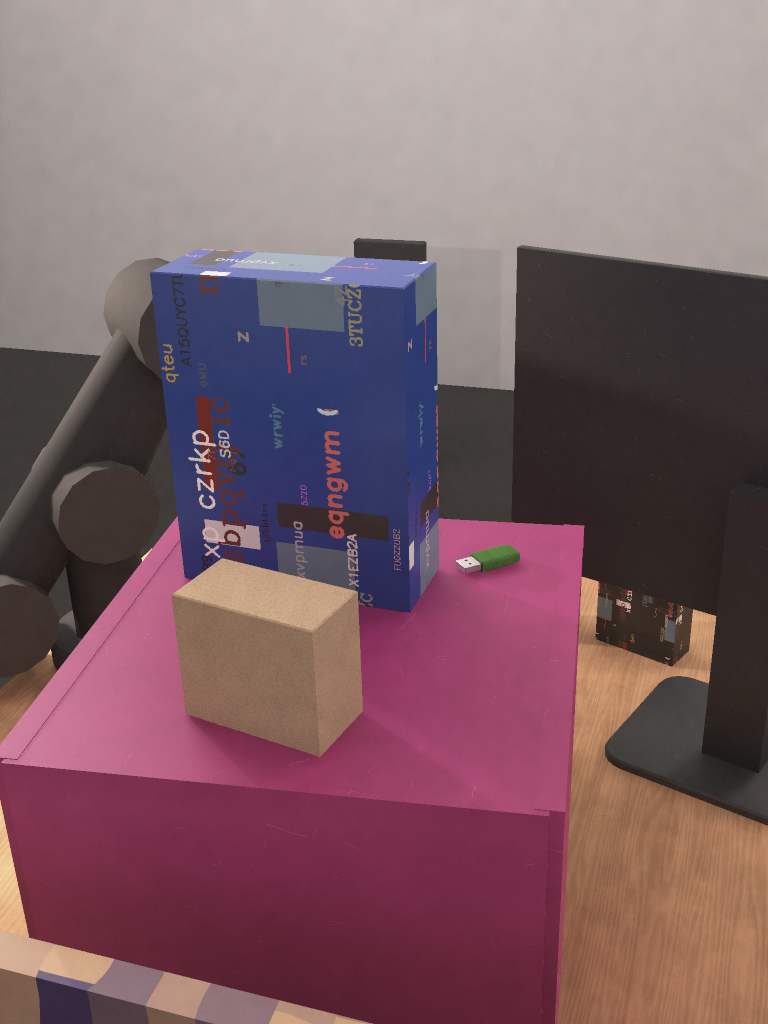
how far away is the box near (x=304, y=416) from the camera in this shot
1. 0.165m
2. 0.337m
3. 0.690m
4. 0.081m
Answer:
3. 0.690m
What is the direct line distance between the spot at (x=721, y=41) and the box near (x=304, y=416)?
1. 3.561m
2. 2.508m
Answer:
1. 3.561m
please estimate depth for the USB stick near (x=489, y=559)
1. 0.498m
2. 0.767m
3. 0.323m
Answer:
2. 0.767m
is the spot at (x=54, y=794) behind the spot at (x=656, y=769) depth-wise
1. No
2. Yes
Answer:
1. No
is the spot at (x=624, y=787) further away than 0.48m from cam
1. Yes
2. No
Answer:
1. Yes
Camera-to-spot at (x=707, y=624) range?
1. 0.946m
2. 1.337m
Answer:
2. 1.337m
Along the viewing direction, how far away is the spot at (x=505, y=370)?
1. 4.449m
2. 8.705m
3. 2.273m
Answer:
1. 4.449m
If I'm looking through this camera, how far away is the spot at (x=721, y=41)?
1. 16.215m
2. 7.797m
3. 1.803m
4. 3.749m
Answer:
4. 3.749m
